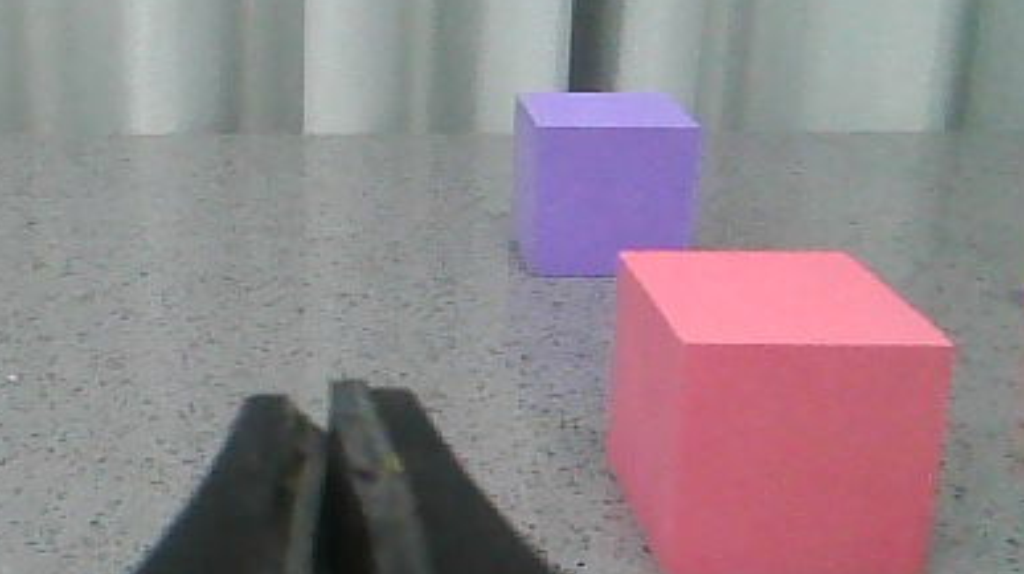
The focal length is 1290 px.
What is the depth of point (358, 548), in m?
0.095
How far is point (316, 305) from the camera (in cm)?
46.4
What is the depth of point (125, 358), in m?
0.420
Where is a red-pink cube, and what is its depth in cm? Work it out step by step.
Location: (781, 387)
Endpoints: (612, 416), (945, 416)
Apparent span = 945 - 612 = 333 px
Physical span ≈ 8.1 cm
Depth = focal length · physical span / apparent span = 1290 · 8.1 / 333 = 31.4 cm
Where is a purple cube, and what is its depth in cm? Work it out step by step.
Location: (604, 160)
Endpoints: (607, 93), (607, 273)
Apparent span = 273 - 93 = 180 px
Physical span ≈ 7.2 cm
Depth = focal length · physical span / apparent span = 1290 · 7.2 / 180 = 51.6 cm
